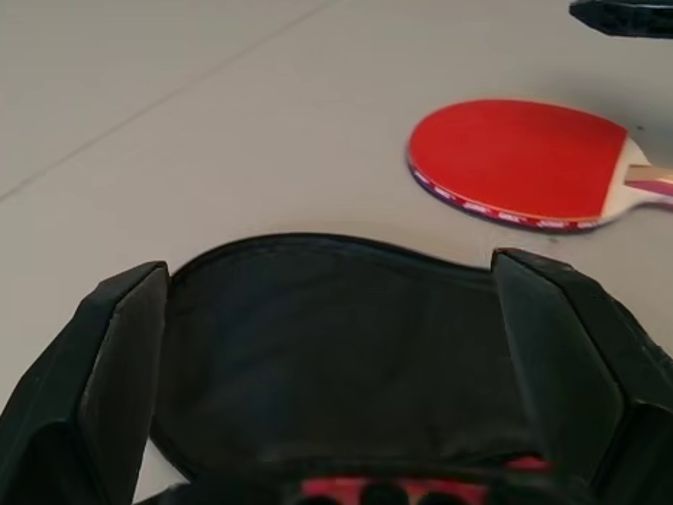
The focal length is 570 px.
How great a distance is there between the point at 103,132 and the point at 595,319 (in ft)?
1.504

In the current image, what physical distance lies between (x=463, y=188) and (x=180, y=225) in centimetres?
19.6

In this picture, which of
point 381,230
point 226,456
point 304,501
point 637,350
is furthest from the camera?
point 381,230

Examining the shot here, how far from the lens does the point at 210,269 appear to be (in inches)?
13.59

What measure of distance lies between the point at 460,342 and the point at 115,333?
0.247 m

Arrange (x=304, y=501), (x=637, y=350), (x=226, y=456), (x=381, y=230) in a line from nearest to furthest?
(x=304, y=501), (x=637, y=350), (x=226, y=456), (x=381, y=230)

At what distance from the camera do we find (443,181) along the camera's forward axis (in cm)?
40.7

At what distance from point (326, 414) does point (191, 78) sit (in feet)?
1.269

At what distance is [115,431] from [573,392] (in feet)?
0.241

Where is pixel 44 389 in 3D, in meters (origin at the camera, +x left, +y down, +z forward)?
(0.043, 0.020, 0.080)

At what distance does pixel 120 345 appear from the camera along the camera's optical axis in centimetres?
9.6

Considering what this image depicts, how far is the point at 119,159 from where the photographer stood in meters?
0.442

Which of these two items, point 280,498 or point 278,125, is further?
point 278,125

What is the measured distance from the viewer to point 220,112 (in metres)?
0.500

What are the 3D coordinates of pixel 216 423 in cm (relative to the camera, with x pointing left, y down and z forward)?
(5.8, 8.2, 27.0)

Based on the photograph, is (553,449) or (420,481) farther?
(553,449)

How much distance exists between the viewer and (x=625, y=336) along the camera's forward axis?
0.300 feet

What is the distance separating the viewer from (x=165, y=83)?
539 millimetres

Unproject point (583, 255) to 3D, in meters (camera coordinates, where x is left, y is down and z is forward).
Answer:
(-0.159, 0.002, 0.383)

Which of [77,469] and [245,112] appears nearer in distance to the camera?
[77,469]

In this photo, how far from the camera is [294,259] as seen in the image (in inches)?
13.95

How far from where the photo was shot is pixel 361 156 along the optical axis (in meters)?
0.456

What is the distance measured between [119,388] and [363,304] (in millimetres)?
245
